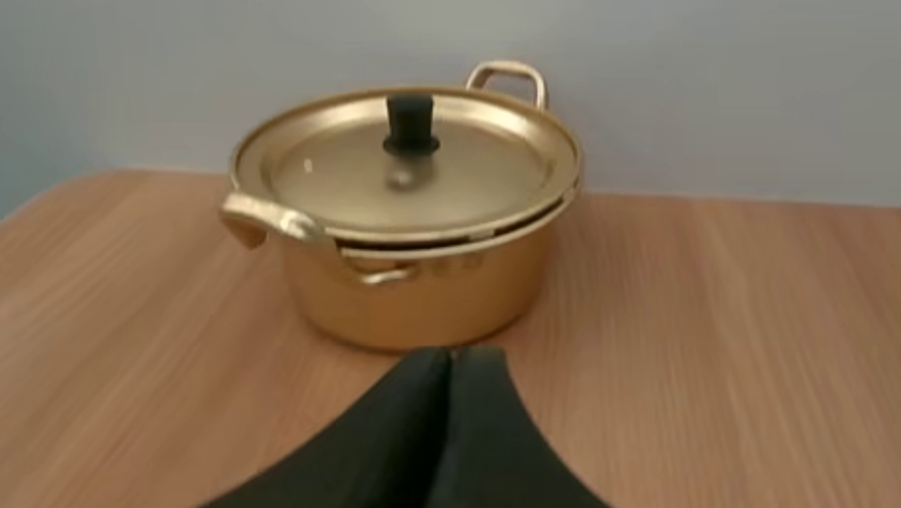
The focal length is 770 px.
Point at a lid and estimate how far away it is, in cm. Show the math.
Position in the image: (388, 167)
Edge pixels: (234, 168), (579, 168)
Size in the image = 579 - 234 = 345 px
Physical size ≈ 16.0 cm
Depth = focal length × physical size / size in the image = 770 × 16.0 / 345 = 35.7 cm
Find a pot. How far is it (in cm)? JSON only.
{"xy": [409, 206], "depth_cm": 32.9}
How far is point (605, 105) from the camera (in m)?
0.48
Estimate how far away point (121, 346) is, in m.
0.36
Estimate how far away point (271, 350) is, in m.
0.36
